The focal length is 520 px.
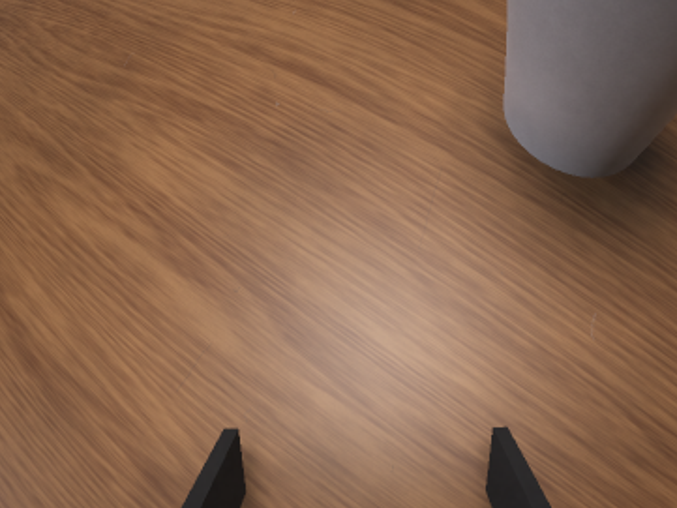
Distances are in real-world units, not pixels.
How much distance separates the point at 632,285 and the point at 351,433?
107mm

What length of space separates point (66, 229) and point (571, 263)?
0.627ft

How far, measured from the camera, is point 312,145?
193 mm

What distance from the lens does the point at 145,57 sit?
23.0 centimetres

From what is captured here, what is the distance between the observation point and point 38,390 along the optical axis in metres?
0.163

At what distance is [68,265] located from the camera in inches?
7.23

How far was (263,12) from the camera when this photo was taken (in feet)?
0.763

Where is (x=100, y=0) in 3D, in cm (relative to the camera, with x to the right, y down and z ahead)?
(-13.9, -15.4, 26.1)

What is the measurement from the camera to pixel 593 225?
16.8cm

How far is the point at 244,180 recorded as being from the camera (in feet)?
0.621

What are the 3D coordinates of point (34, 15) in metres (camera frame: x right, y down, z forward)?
(-0.192, -0.158, 0.269)

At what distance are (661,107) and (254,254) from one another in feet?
0.458

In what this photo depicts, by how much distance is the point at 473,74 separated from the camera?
0.663 feet
